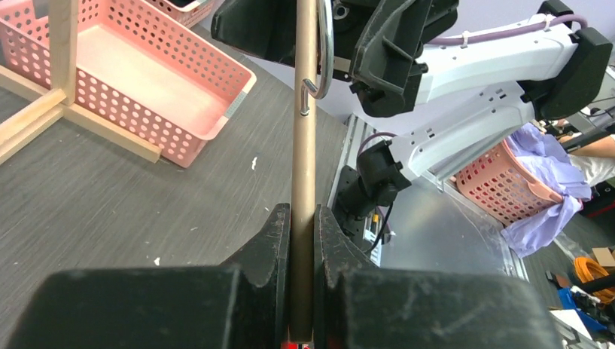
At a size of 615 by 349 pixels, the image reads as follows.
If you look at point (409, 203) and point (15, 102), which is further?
point (409, 203)

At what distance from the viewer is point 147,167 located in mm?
456

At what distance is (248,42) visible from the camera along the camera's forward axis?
20.2cm

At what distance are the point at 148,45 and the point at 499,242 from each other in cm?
94.2

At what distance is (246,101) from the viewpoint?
66.0 cm

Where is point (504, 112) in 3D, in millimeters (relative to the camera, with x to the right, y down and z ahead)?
(266, -83, 439)

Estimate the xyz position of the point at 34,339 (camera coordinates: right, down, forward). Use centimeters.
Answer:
(-2.6, 1.6, 3.0)

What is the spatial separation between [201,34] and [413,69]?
1.769ft

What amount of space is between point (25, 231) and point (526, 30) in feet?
1.945

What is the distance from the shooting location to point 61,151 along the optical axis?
40.5 cm

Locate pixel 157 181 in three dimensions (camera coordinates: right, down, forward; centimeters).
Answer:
(-20.9, 0.9, 45.1)

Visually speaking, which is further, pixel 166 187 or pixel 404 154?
pixel 404 154

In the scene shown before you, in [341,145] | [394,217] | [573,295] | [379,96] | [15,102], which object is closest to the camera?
[379,96]

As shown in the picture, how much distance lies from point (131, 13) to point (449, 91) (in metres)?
0.523

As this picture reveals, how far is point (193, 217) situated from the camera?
0.448 meters

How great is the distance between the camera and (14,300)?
301 millimetres

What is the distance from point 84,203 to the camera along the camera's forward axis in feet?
1.259

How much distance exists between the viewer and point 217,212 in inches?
18.60

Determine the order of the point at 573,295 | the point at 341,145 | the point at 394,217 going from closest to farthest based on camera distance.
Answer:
the point at 394,217, the point at 341,145, the point at 573,295

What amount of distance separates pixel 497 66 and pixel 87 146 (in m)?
0.519

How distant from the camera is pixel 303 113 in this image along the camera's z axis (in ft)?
0.488

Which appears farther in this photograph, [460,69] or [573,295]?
[573,295]

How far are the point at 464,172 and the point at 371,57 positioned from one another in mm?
828
